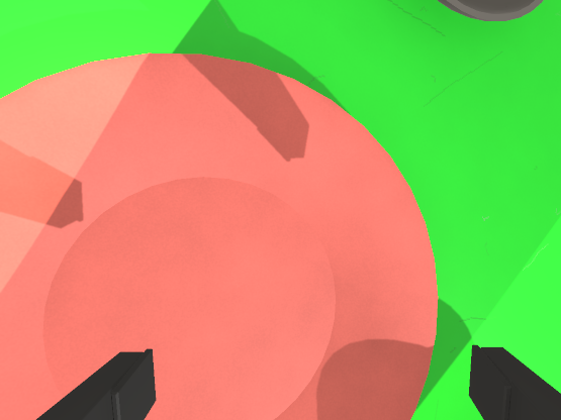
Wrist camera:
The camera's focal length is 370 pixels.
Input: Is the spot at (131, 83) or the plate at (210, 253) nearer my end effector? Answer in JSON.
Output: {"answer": "plate at (210, 253)"}
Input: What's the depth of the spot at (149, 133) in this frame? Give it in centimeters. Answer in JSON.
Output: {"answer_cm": 12.4}
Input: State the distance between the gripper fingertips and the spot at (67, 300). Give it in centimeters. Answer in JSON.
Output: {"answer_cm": 9.0}
